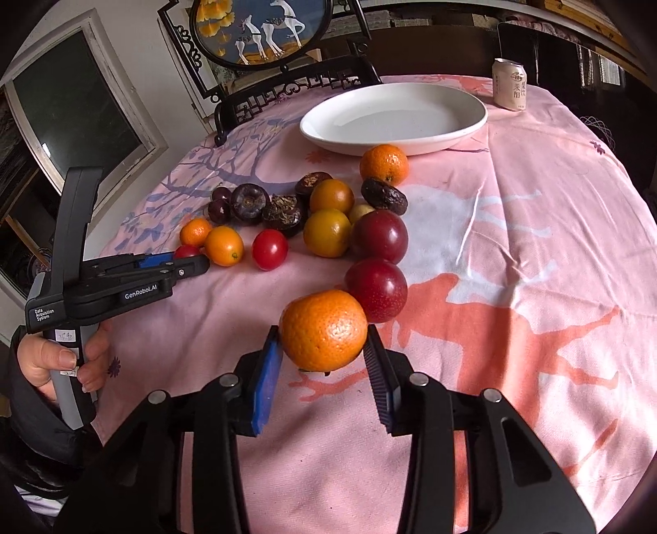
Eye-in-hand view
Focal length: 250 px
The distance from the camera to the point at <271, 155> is 32.9 centimeters.
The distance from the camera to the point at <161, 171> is 107.1 centimeters.
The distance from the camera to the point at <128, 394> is 16.2 centimeters.
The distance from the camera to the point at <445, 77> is 42.7 centimeters.
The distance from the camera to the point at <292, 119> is 41.1 centimeters.
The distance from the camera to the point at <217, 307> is 19.4 centimeters.
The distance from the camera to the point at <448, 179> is 20.7 centimeters.
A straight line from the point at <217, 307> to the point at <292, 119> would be 37.9 centimeters long.
